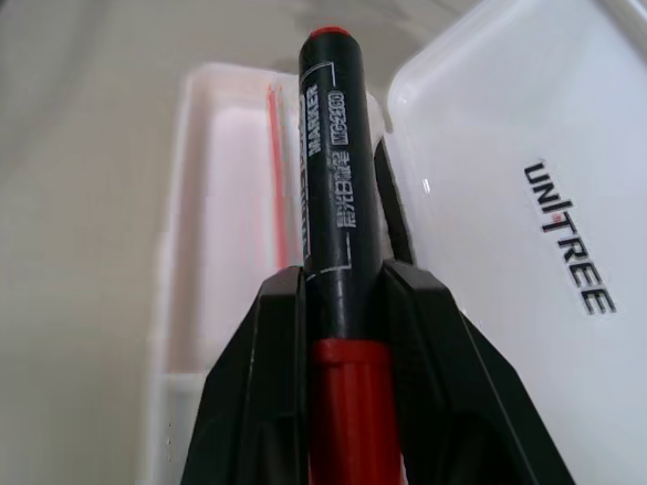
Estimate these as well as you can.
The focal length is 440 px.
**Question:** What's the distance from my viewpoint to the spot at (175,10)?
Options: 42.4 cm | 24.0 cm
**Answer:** 24.0 cm

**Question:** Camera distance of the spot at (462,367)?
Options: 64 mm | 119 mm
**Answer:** 64 mm

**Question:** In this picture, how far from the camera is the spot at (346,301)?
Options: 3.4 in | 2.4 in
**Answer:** 3.4 in

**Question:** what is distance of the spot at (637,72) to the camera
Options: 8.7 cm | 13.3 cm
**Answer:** 13.3 cm

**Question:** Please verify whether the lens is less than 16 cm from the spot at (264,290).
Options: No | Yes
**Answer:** Yes

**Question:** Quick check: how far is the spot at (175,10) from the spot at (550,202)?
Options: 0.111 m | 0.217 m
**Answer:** 0.217 m

